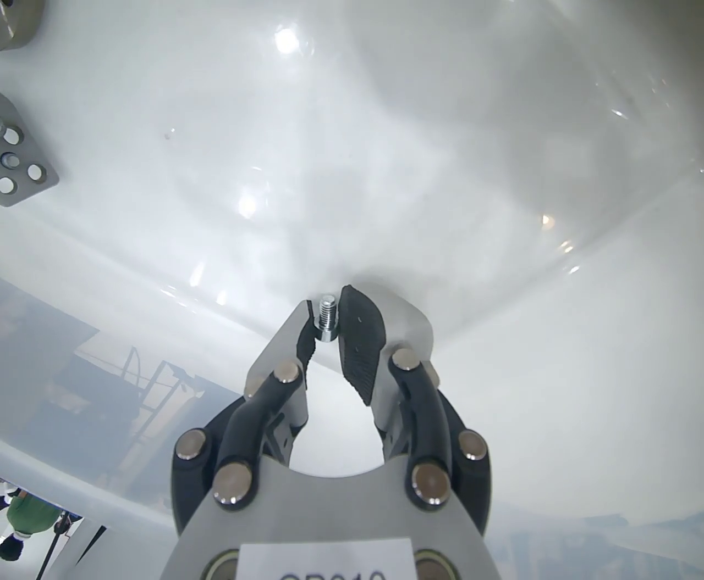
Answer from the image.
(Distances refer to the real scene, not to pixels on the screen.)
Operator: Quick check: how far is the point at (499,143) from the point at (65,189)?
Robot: about 7.6 in
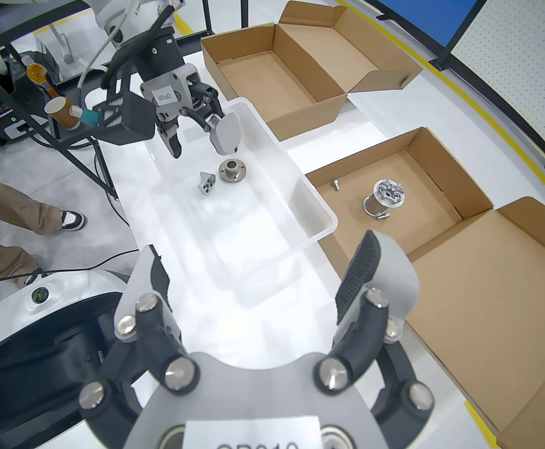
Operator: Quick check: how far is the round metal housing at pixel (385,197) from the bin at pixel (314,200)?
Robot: about 5.8 in
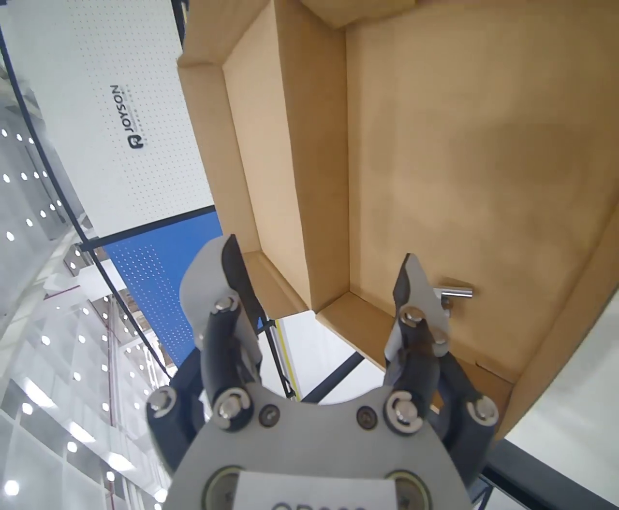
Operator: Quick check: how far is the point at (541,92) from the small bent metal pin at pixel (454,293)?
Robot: about 5.7 in
